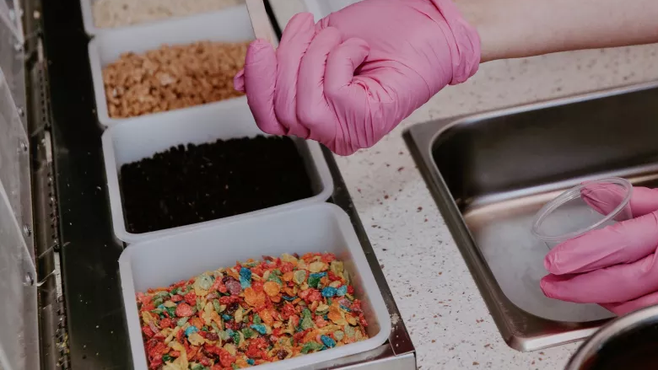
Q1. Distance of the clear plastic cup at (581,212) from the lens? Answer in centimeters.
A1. 88.8

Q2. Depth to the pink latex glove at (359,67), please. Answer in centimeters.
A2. 77.8

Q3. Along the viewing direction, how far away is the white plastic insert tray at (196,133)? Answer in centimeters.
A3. 92.3

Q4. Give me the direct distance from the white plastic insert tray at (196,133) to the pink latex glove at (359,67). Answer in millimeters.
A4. 191

